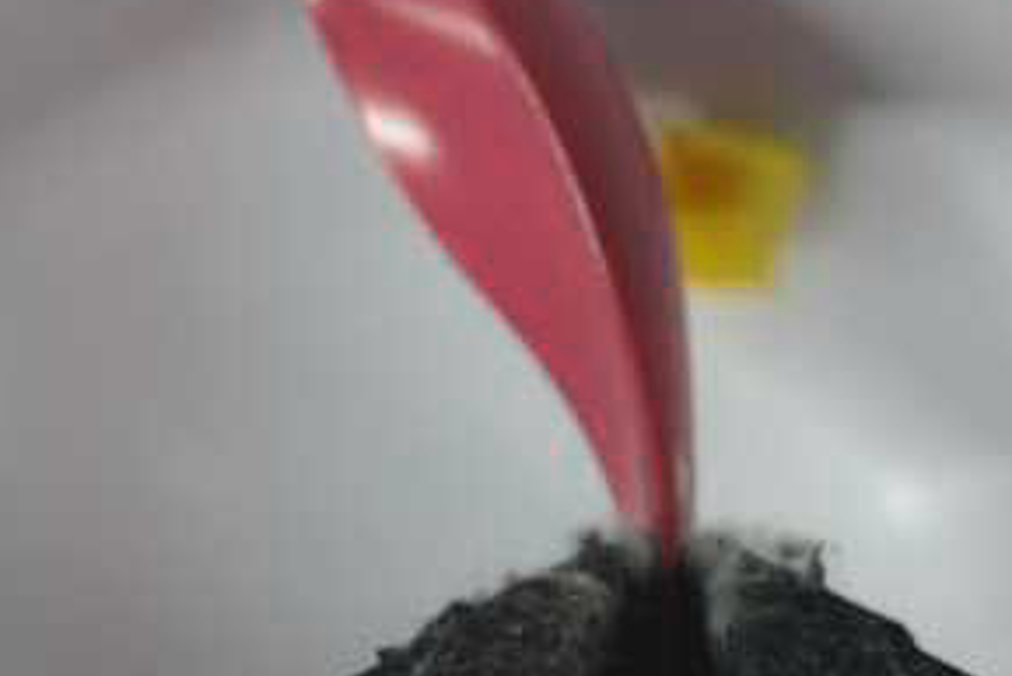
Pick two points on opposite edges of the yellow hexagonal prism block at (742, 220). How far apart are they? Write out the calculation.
True size: about 1.6 cm
Opposite edges: (734, 125), (749, 289)
Apparent size = sqrt((749 - 734)^2 + (289 - 125)^2) = 165 px
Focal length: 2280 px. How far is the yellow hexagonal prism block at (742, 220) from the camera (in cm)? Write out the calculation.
Distance = focal length * true size / apparent size = 2280 * 1.6 / 165 = 22.1 cm
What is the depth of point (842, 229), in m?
0.23
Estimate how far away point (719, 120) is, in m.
0.23
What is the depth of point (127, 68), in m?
0.21
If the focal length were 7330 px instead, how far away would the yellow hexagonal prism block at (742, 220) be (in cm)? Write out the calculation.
Distance = focal length * true size / apparent size = 7330 * 1.6 / 165 = 71.1 cm
